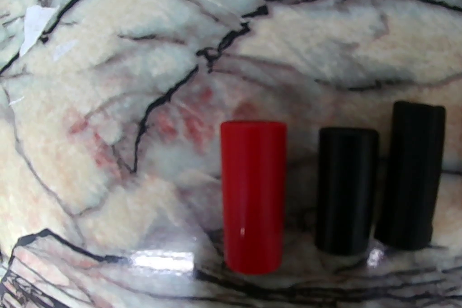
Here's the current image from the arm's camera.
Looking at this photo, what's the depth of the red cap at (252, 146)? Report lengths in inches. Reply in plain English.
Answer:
Around 3 in.
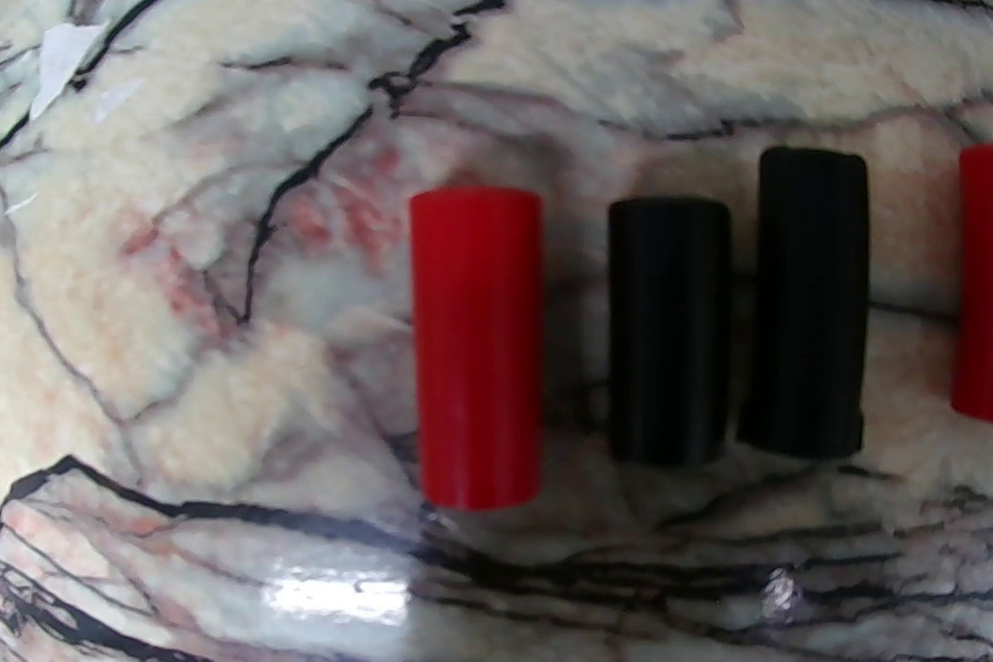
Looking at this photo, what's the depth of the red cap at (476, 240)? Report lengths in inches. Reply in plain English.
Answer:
Around 3 in.
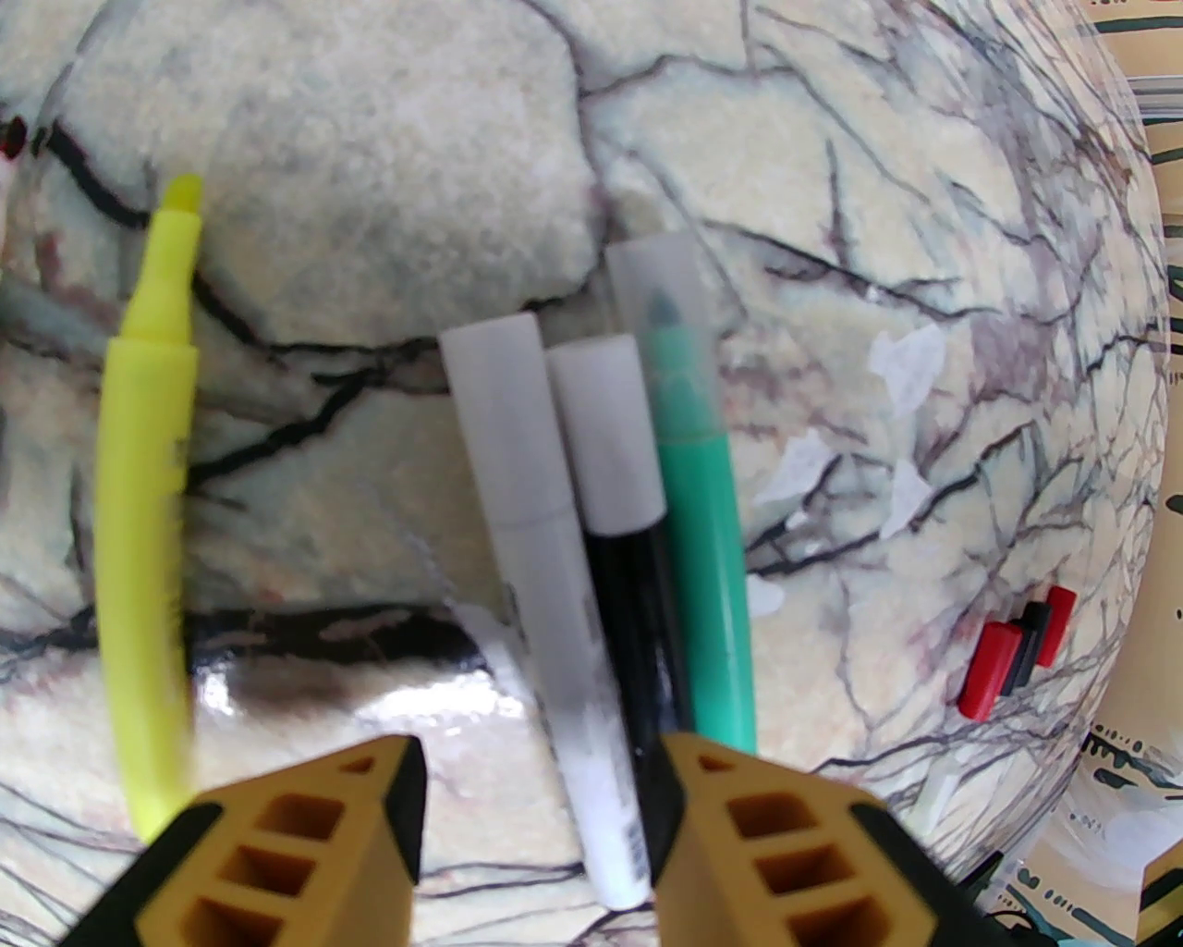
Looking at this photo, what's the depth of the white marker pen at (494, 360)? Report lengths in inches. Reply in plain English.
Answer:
Around 3 in.
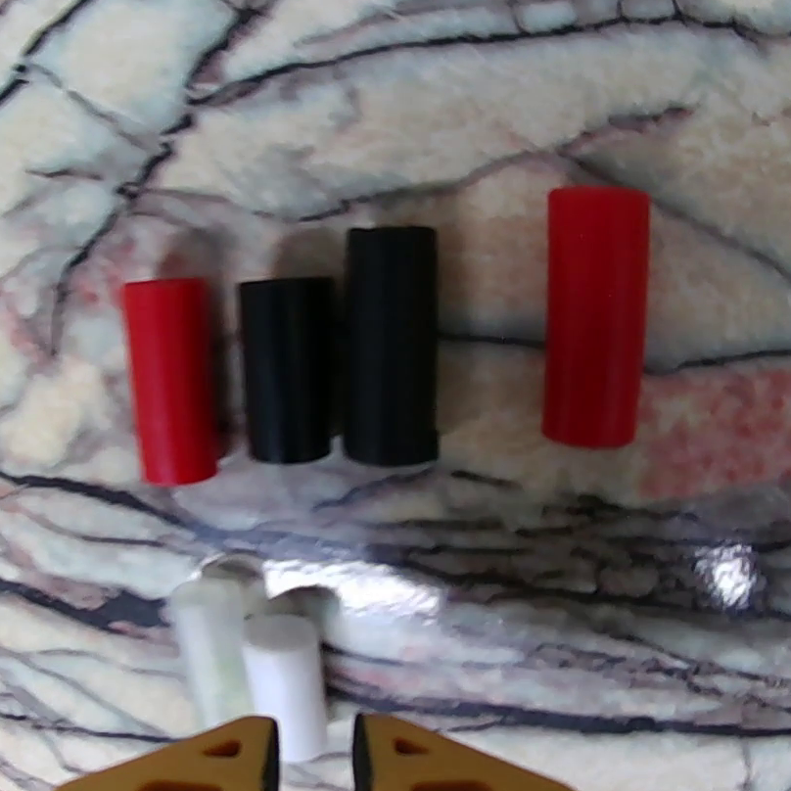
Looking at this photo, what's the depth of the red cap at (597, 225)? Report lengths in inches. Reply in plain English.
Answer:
Around 3 in.
